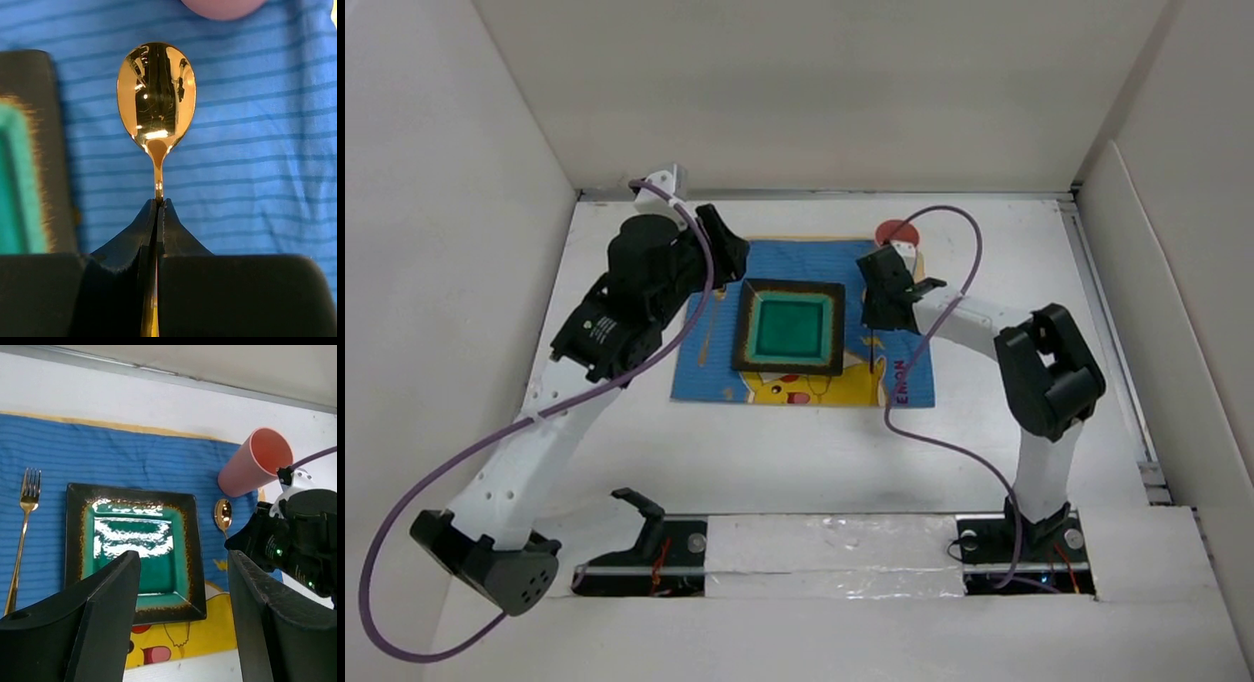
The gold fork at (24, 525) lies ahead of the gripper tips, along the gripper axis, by 18.5 cm.
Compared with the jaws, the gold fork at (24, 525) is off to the left.
